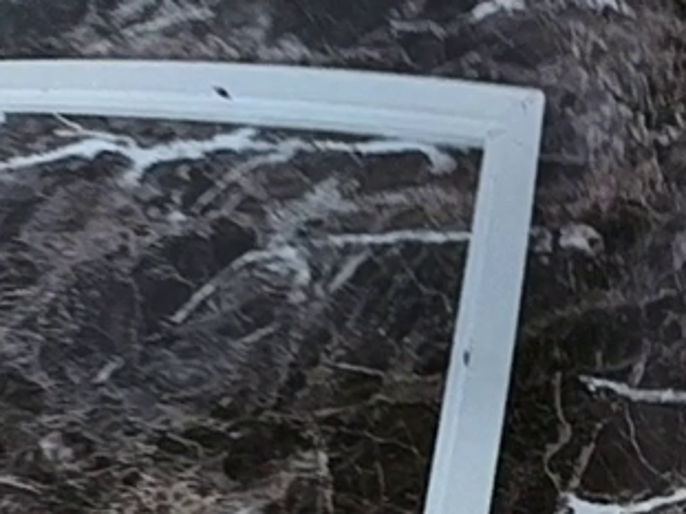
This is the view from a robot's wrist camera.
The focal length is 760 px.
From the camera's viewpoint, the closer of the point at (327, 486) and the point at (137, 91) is the point at (327, 486).
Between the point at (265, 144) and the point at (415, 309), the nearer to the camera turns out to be the point at (415, 309).
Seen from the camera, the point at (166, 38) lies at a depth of 35.6 cm.
